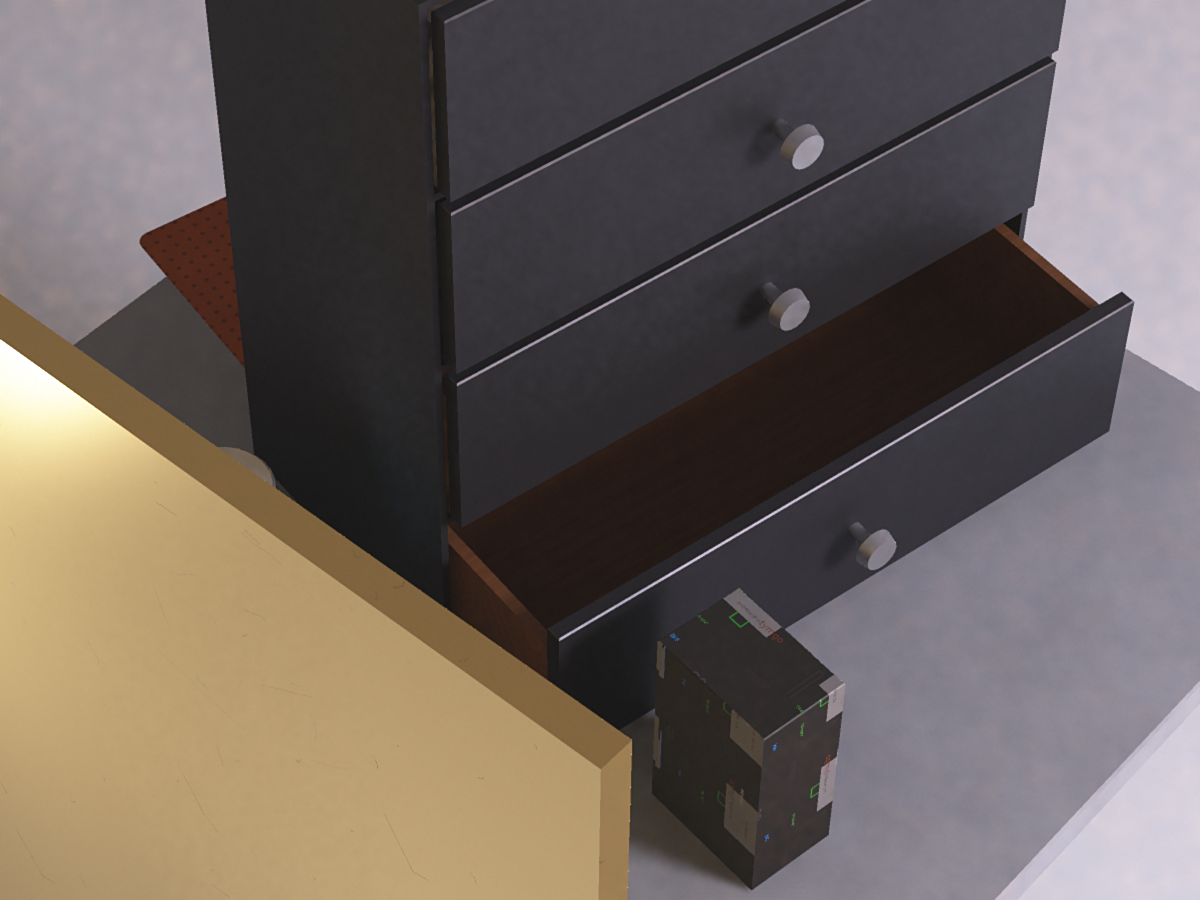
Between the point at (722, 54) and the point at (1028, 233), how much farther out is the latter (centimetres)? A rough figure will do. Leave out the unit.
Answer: 142
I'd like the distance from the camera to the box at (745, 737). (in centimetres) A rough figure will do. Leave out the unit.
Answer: 183
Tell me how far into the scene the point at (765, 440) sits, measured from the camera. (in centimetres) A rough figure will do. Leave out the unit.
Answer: 217
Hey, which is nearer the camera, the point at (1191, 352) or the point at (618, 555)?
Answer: point at (618, 555)
